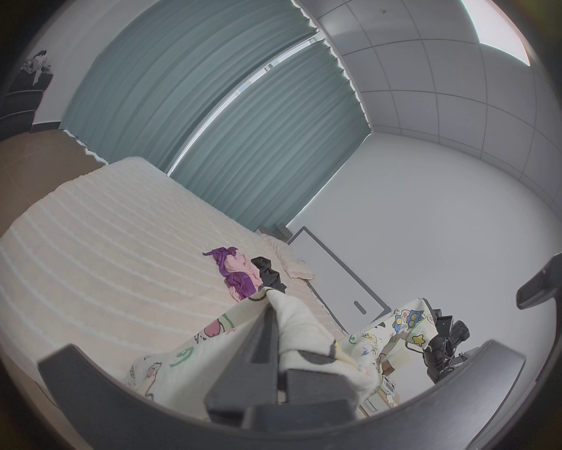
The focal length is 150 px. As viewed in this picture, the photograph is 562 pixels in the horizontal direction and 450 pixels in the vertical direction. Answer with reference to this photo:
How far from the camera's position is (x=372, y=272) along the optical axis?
4.242 ft

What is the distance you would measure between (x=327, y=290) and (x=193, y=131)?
2105 millimetres

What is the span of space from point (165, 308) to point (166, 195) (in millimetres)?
807

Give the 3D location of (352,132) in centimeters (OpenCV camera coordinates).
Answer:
(114.8, -144.8, 202.6)

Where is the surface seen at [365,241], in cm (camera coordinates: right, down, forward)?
(91.2, 18.6, 149.2)

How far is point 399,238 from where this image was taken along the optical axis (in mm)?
1256

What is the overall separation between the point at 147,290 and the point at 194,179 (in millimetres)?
1480

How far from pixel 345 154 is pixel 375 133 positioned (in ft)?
2.50

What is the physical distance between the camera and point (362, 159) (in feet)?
6.69

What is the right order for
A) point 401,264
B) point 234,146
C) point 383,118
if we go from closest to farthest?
point 401,264 → point 234,146 → point 383,118

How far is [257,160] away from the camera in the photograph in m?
1.72

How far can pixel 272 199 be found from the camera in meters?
2.10

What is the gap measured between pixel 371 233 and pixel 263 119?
1740 millimetres

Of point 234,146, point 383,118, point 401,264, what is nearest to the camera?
point 401,264

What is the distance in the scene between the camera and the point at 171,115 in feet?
3.51

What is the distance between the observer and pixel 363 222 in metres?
1.60

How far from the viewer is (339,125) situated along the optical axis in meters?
1.88

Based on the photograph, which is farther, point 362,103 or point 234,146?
point 362,103

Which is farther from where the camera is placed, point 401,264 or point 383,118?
point 383,118

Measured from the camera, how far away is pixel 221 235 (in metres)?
1.06

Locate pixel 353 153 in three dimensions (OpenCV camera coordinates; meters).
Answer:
(1.215, -1.170, 2.233)

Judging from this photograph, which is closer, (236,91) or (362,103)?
(236,91)

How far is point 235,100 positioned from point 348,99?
163.3 centimetres
